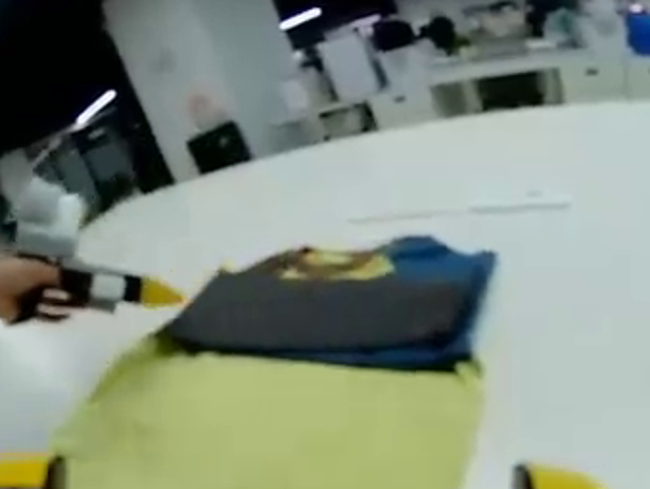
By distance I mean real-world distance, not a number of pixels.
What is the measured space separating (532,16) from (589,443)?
20.123ft

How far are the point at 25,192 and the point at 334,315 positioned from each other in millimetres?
322

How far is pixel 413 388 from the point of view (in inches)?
9.98

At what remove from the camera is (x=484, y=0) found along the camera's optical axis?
16.593 feet

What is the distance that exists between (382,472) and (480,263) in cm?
22.3

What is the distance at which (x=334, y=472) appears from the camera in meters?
0.21

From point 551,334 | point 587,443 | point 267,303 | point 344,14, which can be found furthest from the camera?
point 344,14

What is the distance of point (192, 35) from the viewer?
2556mm

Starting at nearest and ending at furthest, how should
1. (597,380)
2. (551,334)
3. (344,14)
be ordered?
(597,380) < (551,334) < (344,14)

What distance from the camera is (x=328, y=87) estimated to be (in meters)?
2.67

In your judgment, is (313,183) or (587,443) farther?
(313,183)

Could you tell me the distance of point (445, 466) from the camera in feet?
0.63

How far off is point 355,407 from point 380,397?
0.02 meters

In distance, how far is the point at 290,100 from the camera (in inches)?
106.07

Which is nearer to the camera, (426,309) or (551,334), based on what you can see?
(551,334)

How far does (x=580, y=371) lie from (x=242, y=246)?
51.5cm

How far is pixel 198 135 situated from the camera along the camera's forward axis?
8.953 ft

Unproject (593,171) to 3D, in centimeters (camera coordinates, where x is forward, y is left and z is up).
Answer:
(46.8, -37.8, 10.8)

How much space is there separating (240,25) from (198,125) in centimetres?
89.0

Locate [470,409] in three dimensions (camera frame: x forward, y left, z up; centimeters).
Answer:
(22.1, -9.2, -9.9)

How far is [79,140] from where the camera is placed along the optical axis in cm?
473.2

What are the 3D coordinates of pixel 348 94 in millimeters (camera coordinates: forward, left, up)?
(2480, -164, 967)

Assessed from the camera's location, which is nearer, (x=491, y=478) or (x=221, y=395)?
(x=491, y=478)
